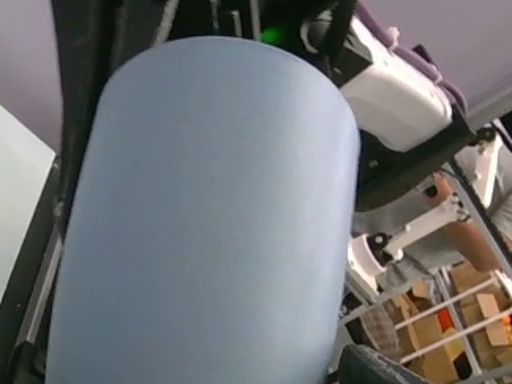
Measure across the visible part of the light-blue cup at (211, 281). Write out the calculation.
Real span: about 6.2 cm
Edges: (63, 257), (339, 303)
Apparent span = sqrt((339 - 63)^2 + (303 - 257)^2) = 280 px
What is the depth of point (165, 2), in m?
0.196
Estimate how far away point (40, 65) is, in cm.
84.2
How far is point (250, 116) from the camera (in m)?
0.133
